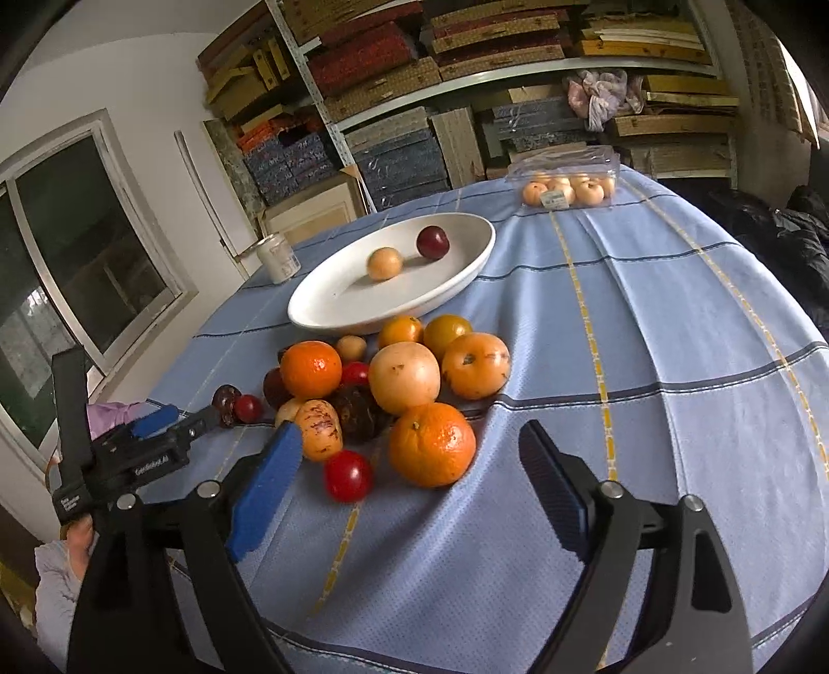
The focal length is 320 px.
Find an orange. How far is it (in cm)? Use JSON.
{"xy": [430, 440], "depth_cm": 15.2}
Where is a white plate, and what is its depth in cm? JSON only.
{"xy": [338, 298], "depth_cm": 39.6}
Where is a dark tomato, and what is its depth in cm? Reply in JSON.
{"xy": [349, 476], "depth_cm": 16.8}
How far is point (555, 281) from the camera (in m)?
0.271
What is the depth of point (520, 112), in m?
0.986
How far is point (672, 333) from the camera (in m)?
0.173
